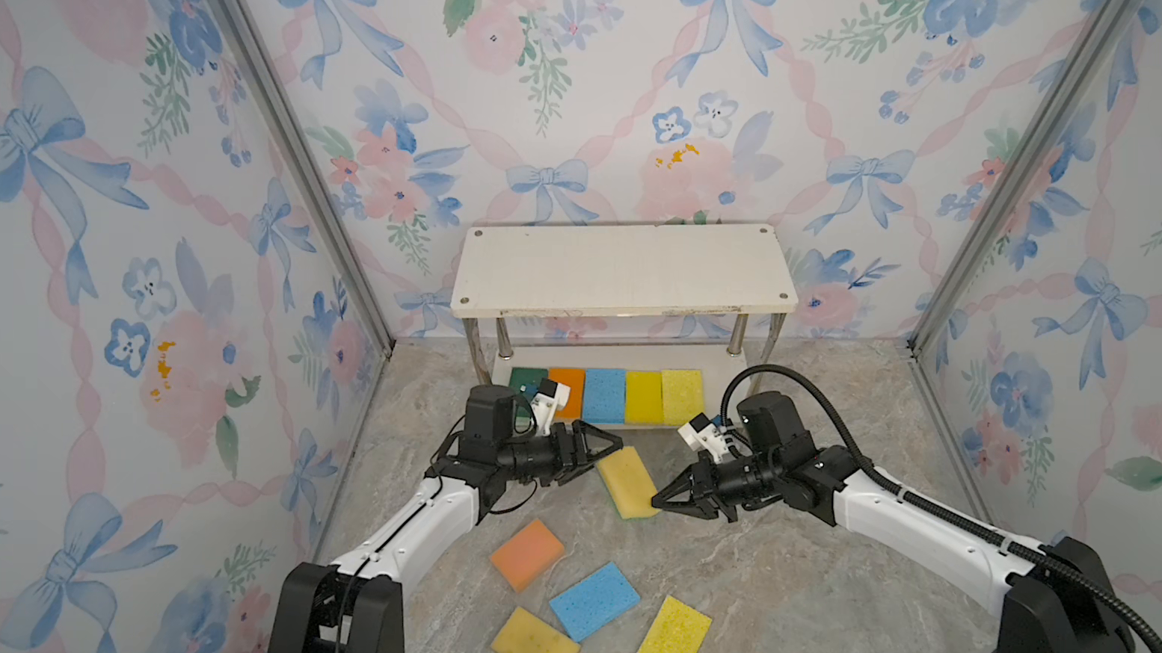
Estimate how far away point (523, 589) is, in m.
0.881
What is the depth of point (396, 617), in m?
0.449
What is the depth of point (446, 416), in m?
1.106
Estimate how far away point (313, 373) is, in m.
0.994
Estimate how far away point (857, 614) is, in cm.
86.8
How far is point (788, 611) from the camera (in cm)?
87.0
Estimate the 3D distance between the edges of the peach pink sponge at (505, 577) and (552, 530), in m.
0.103
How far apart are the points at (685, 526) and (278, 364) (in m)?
0.711
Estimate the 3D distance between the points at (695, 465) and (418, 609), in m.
0.495
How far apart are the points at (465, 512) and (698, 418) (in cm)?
35.1
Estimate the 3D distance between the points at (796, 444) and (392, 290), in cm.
89.1
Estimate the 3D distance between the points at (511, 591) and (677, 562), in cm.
27.2
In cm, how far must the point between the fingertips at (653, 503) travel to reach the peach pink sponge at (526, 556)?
26.9
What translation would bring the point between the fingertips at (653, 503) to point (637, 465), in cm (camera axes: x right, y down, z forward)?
-2.2, -4.7, 3.6
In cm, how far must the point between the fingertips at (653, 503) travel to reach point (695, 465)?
8.2
